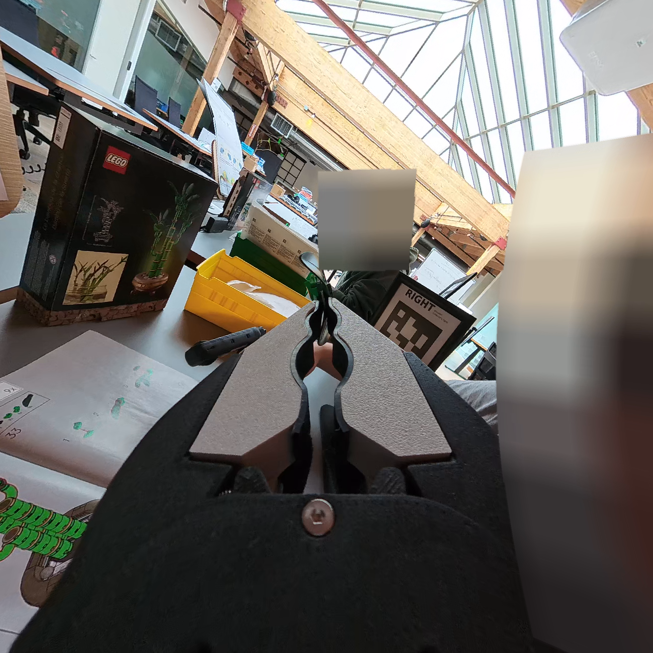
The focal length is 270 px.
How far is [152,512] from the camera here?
0.054 m

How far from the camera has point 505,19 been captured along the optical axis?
453.2cm

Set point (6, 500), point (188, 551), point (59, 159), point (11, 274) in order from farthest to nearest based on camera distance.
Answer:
point (11, 274)
point (59, 159)
point (6, 500)
point (188, 551)

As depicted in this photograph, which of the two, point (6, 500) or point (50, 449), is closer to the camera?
point (6, 500)

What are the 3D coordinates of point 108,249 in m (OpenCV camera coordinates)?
(-0.294, -0.104, 0.369)

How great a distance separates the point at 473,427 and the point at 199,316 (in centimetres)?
61.3

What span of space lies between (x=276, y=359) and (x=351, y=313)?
41 mm

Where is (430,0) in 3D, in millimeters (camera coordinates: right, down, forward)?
(1838, -5791, 4861)

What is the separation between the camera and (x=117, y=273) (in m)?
0.402

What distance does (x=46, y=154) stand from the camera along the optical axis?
2.509 meters

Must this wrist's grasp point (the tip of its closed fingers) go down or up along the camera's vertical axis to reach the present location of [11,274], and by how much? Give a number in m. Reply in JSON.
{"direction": "up", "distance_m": 0.061}

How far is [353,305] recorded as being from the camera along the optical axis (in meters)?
1.116

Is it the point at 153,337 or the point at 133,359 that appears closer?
the point at 133,359

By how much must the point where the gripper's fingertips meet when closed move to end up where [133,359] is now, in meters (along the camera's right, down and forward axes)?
(-0.285, 0.063, 0.253)

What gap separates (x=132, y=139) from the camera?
326mm

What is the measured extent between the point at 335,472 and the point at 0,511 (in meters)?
0.359

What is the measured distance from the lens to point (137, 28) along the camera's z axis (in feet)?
15.719

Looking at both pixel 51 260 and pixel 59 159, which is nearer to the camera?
pixel 59 159

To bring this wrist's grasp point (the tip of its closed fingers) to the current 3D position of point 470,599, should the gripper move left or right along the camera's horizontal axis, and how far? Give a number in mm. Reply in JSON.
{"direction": "right", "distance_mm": 22}

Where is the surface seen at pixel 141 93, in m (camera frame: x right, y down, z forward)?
(-2.267, -2.864, 3.366)

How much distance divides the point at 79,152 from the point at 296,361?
380 millimetres

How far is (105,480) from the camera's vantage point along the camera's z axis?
0.883 feet

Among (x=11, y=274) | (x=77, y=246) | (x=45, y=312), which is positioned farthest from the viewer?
(x=11, y=274)

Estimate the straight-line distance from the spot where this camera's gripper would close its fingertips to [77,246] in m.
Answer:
0.366

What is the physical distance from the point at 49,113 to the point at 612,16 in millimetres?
3817

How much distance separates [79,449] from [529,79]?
7.582 metres

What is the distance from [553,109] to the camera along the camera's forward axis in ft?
15.947
